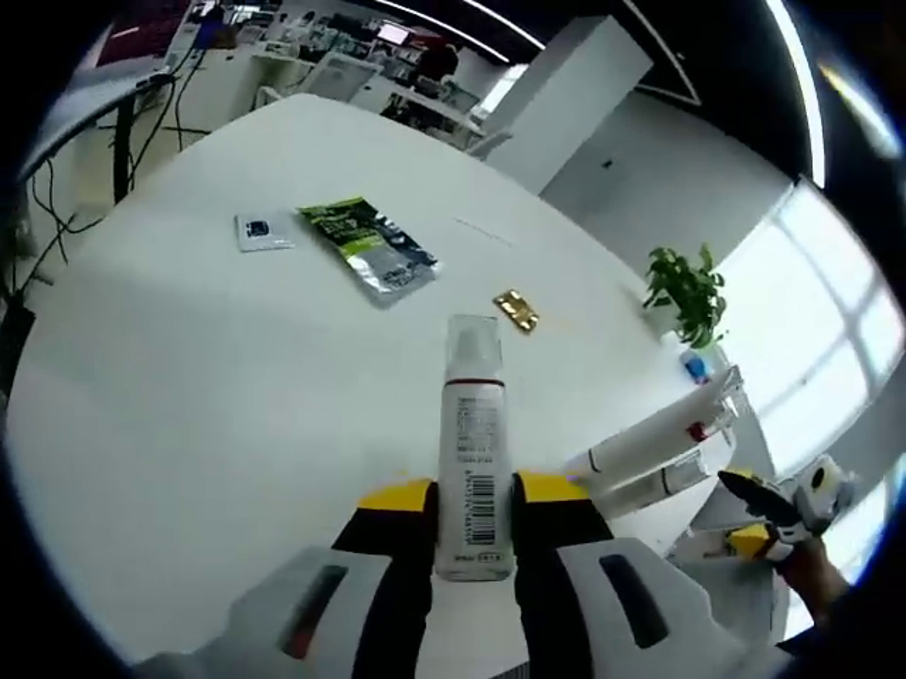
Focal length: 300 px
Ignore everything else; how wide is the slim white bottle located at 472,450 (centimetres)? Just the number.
2.4
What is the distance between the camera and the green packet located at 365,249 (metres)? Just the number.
0.297
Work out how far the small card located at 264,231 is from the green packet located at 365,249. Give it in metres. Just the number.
0.112
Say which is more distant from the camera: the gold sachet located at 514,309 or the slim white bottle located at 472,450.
gold sachet
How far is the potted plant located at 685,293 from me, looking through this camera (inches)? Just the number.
30.3
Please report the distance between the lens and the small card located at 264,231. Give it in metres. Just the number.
0.238
